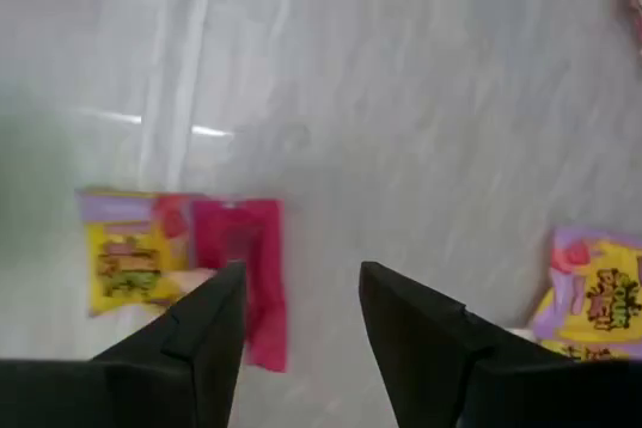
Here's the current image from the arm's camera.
Which piece, right or left, would the red packet near (267, 255) land in if the picture were sliced top to bottom at a point between the red packet near (267, 255) and the yellow packet near (128, 250)?
Options: left | right

right

Would the yellow packet near (128, 250) survive a crop that discards everything to the left of the gripper?
Options: no | yes

no

